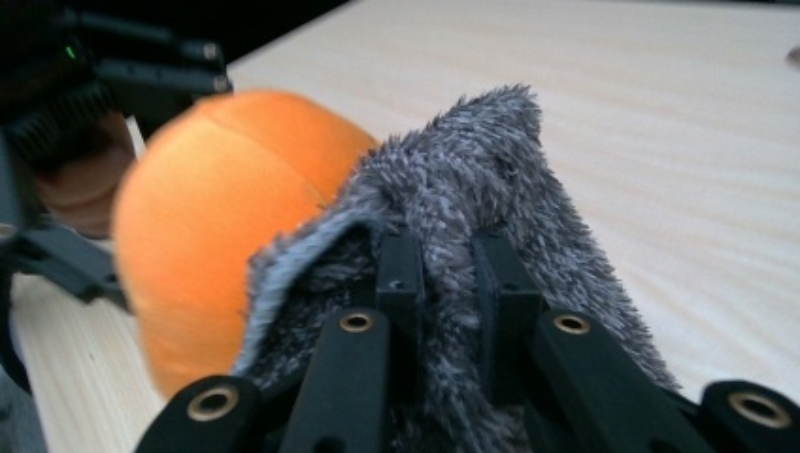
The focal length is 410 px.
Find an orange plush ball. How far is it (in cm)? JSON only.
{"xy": [240, 172], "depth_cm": 11.6}
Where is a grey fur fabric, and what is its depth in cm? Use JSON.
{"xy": [453, 180], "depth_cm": 9.8}
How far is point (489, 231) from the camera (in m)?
0.097
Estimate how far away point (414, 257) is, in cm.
8.3
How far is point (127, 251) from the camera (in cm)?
11.5
